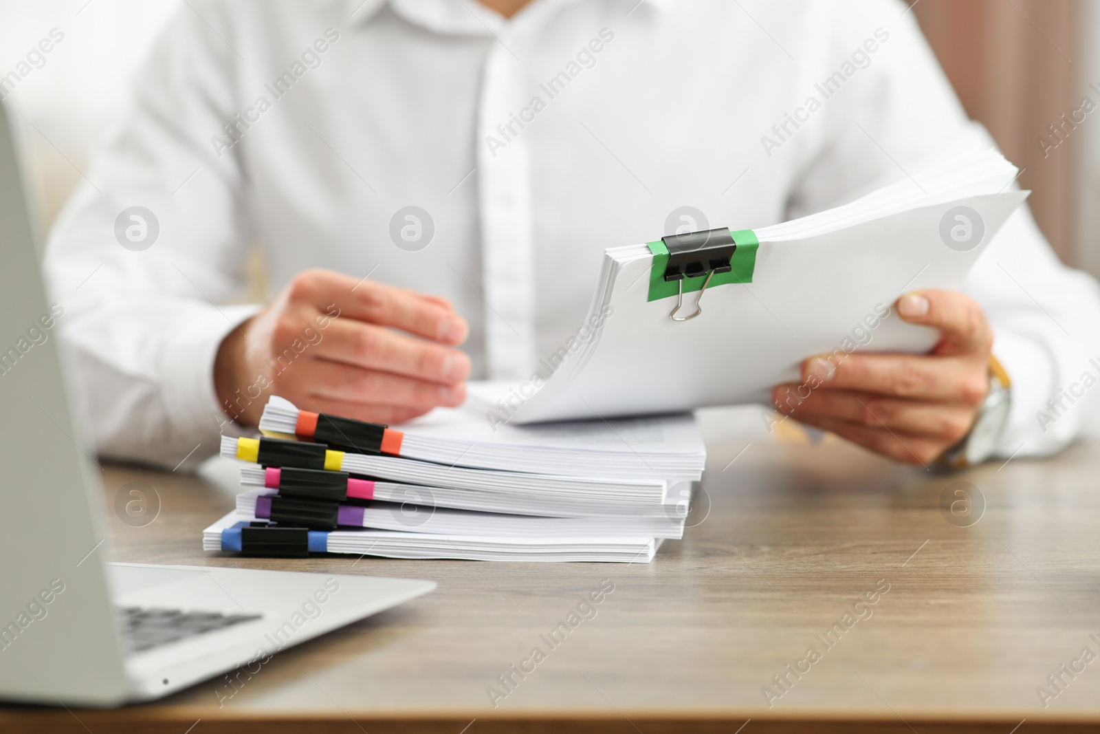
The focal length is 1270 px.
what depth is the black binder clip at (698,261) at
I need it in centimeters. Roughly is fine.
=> about 60 cm
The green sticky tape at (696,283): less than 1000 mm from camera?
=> yes
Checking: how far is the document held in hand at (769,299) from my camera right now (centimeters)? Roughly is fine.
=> about 64 cm
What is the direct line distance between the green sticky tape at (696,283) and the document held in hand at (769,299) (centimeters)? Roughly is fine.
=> about 5 cm
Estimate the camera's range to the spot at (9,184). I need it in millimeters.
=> about 420 mm
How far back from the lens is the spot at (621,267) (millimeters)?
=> about 585 mm
